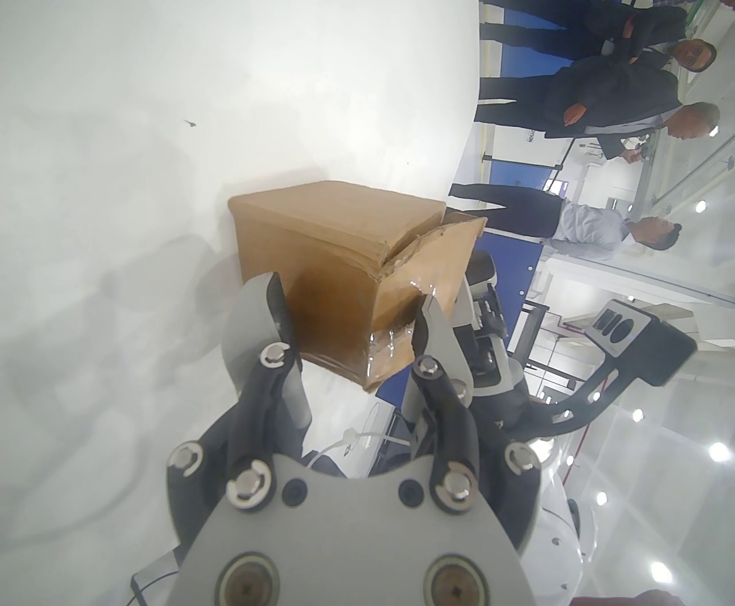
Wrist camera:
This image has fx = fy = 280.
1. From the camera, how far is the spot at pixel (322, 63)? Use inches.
It's 5.7 in away.
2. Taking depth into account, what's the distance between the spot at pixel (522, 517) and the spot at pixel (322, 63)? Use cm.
Looks like 20.7 cm.
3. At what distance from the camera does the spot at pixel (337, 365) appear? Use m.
Its depth is about 0.125 m.
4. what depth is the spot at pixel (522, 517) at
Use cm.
I'd say 6.2 cm.
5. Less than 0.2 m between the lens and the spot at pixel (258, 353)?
Yes.
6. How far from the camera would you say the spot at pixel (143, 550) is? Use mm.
I'd say 139 mm.
